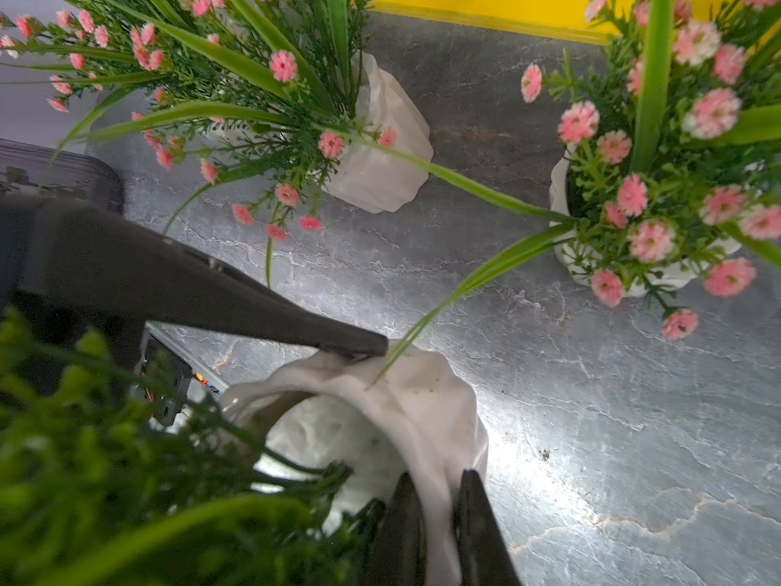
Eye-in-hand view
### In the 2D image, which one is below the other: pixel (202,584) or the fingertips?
pixel (202,584)

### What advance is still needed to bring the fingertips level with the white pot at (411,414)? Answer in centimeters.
0.6 cm

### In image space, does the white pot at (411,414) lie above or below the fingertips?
above

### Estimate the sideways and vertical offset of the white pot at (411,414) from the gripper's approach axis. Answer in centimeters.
0.6 cm to the left; 2.1 cm up

